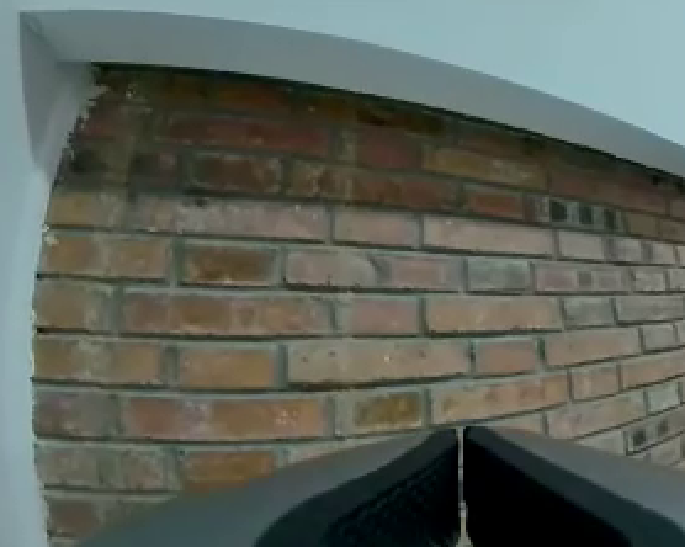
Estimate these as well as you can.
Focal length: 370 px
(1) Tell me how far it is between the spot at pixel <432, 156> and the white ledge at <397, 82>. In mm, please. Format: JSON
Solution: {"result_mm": 129}
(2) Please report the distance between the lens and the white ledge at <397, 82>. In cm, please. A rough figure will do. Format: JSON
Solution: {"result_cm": 43}
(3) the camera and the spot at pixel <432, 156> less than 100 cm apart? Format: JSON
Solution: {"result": true}
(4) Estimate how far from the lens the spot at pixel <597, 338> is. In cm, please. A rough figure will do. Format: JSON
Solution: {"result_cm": 51}
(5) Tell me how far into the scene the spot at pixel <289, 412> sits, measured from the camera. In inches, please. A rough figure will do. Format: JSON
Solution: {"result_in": 17}
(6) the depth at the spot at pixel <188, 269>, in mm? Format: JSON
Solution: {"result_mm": 436}
